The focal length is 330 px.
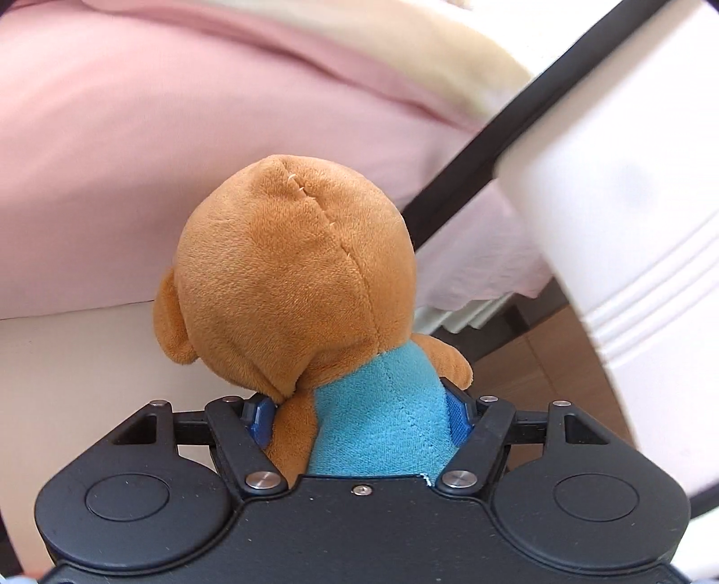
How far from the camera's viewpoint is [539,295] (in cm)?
80.8

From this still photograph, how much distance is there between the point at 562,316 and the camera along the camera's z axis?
640mm

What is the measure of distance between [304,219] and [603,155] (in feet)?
0.81

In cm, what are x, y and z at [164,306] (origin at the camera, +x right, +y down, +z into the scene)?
(-6.5, 0.2, 9.5)

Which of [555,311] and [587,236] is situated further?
[555,311]

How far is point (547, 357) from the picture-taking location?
684 millimetres

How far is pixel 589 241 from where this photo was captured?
216 millimetres

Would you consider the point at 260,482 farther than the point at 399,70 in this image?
No

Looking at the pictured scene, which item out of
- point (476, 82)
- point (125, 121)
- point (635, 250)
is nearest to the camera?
point (125, 121)

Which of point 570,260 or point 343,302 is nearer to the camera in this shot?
point 343,302

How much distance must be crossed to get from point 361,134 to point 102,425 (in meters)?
0.29

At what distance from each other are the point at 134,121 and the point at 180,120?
0.03 m

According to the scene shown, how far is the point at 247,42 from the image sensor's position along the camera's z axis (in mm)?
193

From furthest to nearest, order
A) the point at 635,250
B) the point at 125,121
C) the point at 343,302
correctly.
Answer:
the point at 635,250
the point at 125,121
the point at 343,302

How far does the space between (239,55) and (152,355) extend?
9.33 inches

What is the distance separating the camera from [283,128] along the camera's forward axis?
0.646 ft

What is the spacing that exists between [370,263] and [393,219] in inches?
0.80

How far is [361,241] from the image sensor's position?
0.09 m

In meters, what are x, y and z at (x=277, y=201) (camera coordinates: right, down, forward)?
(-0.023, -0.027, 0.085)

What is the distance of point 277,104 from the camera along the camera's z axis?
0.631 ft

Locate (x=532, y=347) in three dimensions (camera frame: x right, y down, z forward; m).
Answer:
(0.392, 0.109, 0.711)

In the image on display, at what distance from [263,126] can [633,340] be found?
0.31 m

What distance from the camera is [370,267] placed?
91mm
